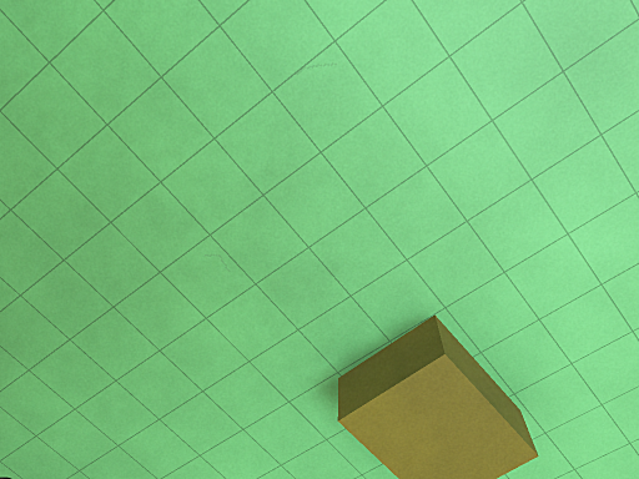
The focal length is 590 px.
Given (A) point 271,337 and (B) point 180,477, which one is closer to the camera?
(A) point 271,337

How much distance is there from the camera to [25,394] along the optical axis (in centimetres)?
22.9

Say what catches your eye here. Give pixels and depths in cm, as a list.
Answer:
- block (433,411): 19.6 cm

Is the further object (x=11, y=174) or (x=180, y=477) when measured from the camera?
(x=180, y=477)

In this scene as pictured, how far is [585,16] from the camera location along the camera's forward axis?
164 mm

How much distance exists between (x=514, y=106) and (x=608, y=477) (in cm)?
15.9

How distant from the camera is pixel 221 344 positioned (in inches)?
8.49

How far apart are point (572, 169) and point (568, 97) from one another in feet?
0.07

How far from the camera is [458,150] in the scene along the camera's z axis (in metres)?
0.18

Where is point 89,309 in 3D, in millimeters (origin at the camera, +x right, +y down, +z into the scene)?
(-83, 25, 211)

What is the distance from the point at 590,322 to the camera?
0.20 metres

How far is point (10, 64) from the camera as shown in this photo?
0.17m

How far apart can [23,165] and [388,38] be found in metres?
0.12

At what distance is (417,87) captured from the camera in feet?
0.57

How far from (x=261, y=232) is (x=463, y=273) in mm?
70

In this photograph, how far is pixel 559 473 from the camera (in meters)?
0.24

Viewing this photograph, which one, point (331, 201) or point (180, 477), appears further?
point (180, 477)

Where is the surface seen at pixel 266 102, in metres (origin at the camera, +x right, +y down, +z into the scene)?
(-0.016, -0.041, 0.177)
